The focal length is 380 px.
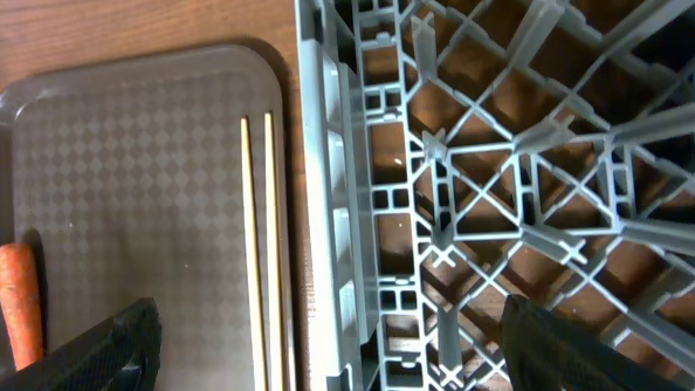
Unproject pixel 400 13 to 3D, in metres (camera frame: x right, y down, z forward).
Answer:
(0.035, -0.121, 0.252)

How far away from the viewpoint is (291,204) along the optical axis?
28.4cm

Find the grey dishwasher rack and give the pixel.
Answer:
[491, 157]

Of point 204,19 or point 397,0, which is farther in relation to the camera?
point 204,19

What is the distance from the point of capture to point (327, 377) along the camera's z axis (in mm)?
178

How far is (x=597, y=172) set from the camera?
0.23 metres

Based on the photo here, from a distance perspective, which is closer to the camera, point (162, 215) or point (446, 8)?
point (446, 8)

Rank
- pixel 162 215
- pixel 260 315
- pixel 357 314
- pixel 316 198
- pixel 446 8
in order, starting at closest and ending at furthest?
1. pixel 316 198
2. pixel 357 314
3. pixel 446 8
4. pixel 260 315
5. pixel 162 215

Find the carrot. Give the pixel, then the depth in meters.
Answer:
(16, 303), 0.320 meters

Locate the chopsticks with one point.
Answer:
(274, 251)

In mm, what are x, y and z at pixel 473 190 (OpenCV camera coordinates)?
(80, -3, 245)

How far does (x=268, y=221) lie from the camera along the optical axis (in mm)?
283

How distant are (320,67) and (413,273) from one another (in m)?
0.15

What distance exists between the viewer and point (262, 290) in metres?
0.29

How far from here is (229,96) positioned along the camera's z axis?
0.959 feet

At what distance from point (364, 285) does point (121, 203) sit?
0.23m

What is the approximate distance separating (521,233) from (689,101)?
11.2cm

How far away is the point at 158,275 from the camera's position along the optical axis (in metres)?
0.31

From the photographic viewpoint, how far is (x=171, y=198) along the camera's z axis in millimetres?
307

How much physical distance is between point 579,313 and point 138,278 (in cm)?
32.9
